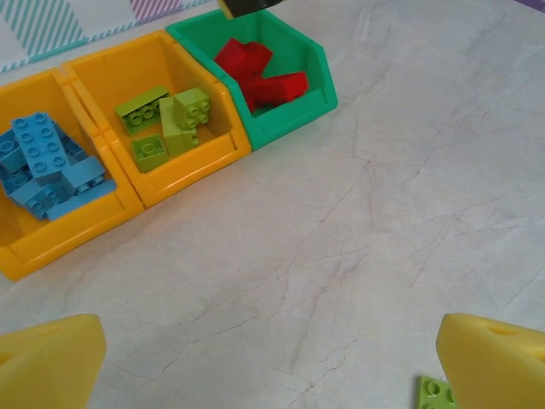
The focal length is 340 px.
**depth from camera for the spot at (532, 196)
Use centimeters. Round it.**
35

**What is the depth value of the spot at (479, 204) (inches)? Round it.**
14

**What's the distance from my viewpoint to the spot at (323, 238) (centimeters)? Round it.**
32

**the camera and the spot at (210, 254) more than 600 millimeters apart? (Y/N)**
N

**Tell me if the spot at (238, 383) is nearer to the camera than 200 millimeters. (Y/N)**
N

